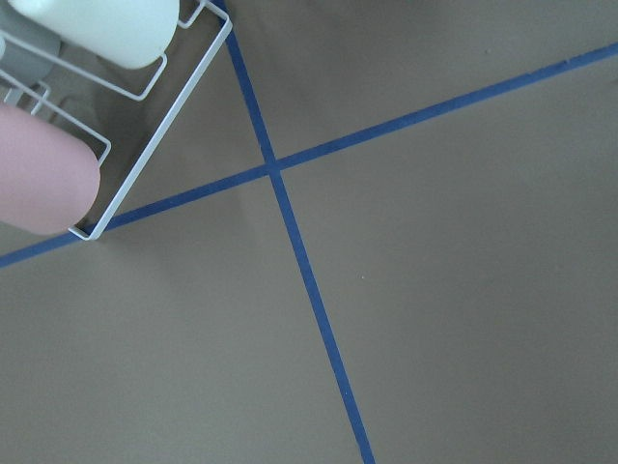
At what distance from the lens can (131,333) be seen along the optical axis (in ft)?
1.32

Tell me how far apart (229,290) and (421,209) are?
0.18m

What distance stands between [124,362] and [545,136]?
42.0 cm

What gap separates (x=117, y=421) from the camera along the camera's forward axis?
1.327 ft

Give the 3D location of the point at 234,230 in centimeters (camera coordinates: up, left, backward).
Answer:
(0.4, 6.7, -39.8)

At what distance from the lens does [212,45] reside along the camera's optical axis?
1.275 feet

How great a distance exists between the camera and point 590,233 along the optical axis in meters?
0.38

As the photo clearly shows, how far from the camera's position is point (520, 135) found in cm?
38.6

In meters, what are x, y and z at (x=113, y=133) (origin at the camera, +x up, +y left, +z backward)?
(0.090, 0.175, -0.402)

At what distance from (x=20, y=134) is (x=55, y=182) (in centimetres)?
3.8

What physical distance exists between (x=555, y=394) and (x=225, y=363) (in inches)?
11.34

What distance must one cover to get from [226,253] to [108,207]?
11.1 centimetres

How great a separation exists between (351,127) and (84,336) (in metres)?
0.30

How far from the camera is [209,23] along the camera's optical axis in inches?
15.63

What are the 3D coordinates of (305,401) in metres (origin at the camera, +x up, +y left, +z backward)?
(-0.147, 0.003, -0.396)

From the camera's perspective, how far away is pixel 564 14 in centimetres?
38.3

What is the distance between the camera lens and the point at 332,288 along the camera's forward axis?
39.4 cm

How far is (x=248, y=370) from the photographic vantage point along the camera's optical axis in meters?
0.40
